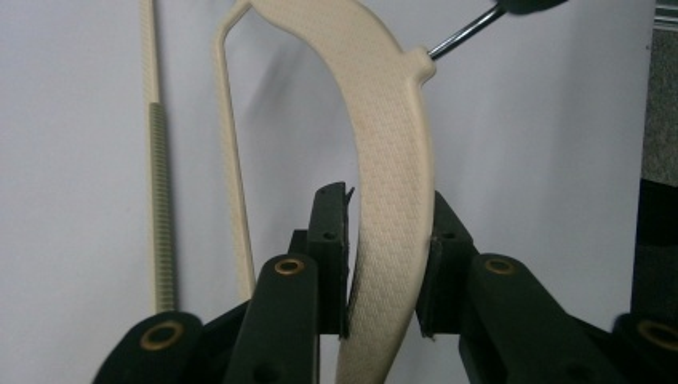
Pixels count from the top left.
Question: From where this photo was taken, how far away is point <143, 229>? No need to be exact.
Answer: 15 cm

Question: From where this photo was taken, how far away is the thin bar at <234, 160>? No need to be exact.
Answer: 15 cm

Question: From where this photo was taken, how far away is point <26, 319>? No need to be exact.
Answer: 14 cm

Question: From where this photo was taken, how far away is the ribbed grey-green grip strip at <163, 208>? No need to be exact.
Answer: 15 cm

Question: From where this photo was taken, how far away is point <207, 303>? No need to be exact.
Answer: 13 cm

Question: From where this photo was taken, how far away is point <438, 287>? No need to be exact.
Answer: 7 cm

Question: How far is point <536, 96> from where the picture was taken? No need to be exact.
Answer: 14 cm

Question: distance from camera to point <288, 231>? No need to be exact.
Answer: 14 cm

